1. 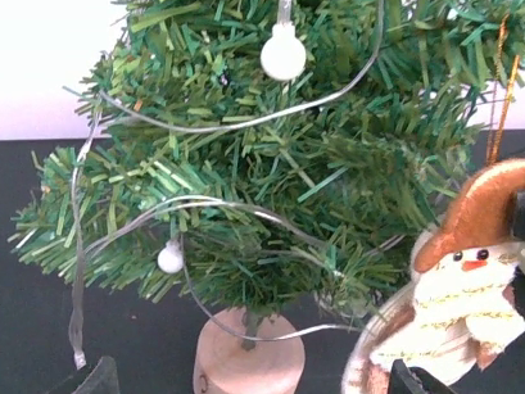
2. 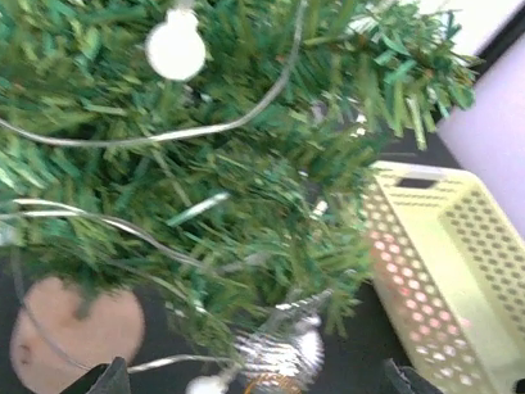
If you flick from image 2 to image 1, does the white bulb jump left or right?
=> right
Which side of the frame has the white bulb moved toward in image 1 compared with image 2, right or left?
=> right
